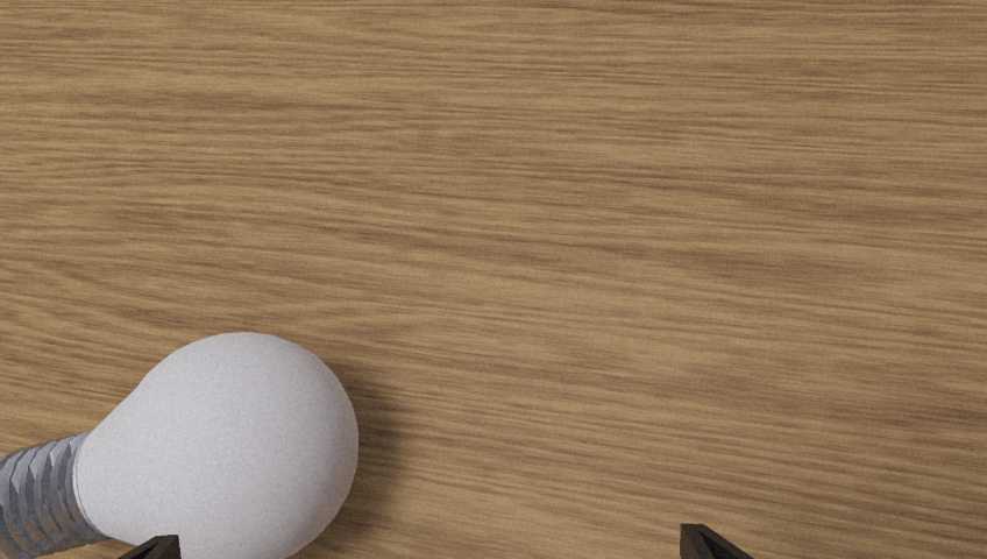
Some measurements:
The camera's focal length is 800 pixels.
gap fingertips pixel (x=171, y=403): 2.7 in
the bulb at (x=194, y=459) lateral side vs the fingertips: Left
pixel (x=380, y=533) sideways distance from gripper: Left by 0.7 in
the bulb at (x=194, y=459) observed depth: 6.1 in
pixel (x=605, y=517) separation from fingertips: 2.9 in
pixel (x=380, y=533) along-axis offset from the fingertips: 2.6 in
